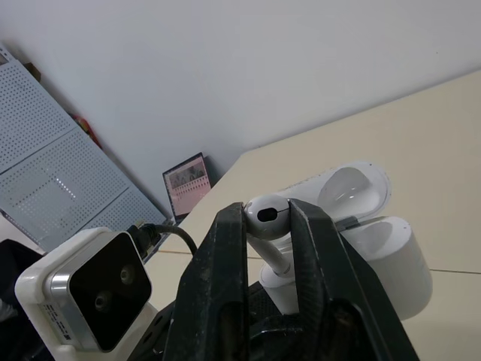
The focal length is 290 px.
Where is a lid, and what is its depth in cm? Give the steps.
Position in the image: (356, 189)
Endpoints: (320, 191), (390, 191)
Span in pixels = 390 - 320 = 70 px
True span: about 2.4 cm
Distance from the camera = focal length * true span / span in pixels = 290 * 2.4 / 70 = 9.9 cm
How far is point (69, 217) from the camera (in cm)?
128.2
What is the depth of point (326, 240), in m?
0.072
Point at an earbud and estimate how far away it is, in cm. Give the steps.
Position in the image: (266, 212)
Endpoints: (266, 195), (268, 240)
Span in pixels = sqrt((268 - 266)^2 + (240 - 195)^2) = 45 px
True span: about 1.5 cm
Distance from the camera = focal length * true span / span in pixels = 290 * 1.5 / 45 = 9.7 cm
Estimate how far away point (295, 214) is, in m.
0.089
